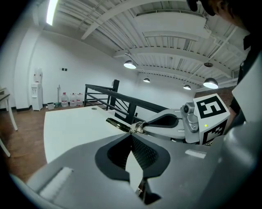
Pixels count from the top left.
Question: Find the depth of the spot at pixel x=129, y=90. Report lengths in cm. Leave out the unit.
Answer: 524.5

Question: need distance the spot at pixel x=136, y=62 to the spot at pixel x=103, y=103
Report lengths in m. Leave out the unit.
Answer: 3.955

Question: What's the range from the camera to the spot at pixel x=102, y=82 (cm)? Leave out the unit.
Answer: 294.5

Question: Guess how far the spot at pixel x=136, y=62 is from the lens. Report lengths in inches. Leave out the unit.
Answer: 147.1

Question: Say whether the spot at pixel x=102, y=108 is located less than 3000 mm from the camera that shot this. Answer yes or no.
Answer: yes

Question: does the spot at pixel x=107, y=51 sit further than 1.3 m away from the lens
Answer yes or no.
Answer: yes

